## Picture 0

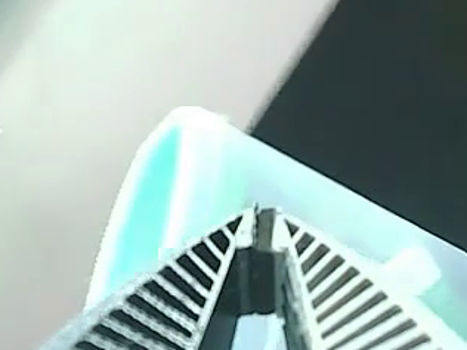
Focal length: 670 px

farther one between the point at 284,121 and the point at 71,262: The point at 71,262
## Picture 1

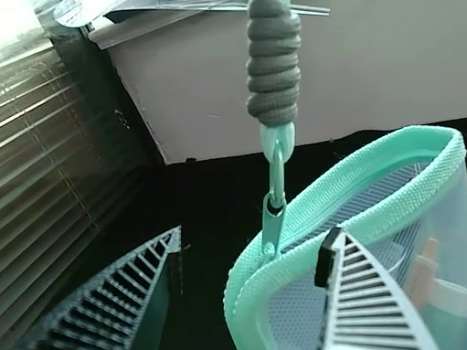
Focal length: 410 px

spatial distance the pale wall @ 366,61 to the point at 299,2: 12.8 centimetres
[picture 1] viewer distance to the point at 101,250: 66.0 centimetres
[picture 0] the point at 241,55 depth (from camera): 65.2 centimetres
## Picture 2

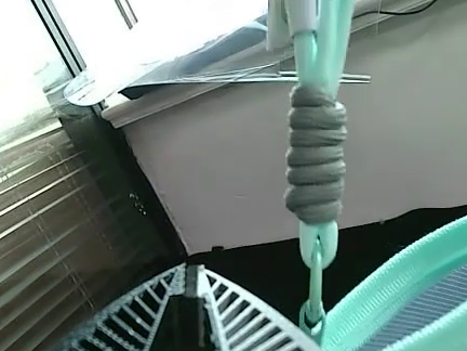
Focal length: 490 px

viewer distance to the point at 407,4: 58.4 centimetres
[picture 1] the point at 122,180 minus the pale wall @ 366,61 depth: 18.2 centimetres
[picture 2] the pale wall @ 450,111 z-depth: 60.6 centimetres
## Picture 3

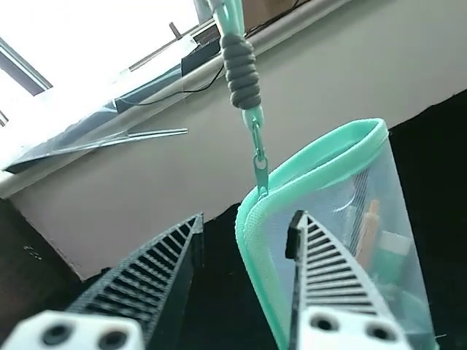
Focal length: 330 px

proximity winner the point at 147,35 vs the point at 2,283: The point at 2,283
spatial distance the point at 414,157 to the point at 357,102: 16.8 centimetres
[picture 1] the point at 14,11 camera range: 63.6 centimetres
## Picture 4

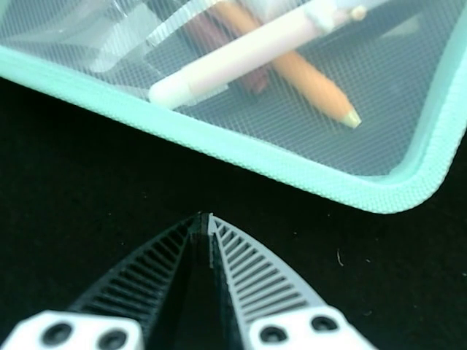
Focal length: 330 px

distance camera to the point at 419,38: 14.1 centimetres
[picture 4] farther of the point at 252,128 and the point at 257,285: The point at 252,128
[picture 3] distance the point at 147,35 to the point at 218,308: 58.8 centimetres
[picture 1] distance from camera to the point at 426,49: 57.4 centimetres
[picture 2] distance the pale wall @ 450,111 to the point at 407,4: 13.6 centimetres
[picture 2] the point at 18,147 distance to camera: 68.7 centimetres
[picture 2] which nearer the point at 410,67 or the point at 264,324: The point at 264,324
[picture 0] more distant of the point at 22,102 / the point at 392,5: The point at 22,102
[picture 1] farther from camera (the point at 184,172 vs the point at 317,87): The point at 184,172
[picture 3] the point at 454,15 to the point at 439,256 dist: 43.5 centimetres
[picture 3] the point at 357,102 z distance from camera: 64.9 centimetres
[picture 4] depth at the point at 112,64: 16.3 centimetres
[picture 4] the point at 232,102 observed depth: 15.1 centimetres
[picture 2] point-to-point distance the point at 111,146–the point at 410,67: 47.8 centimetres
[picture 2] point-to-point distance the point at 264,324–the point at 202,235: 75.8 centimetres
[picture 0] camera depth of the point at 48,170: 65.4 centimetres
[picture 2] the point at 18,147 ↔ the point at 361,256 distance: 49.0 centimetres
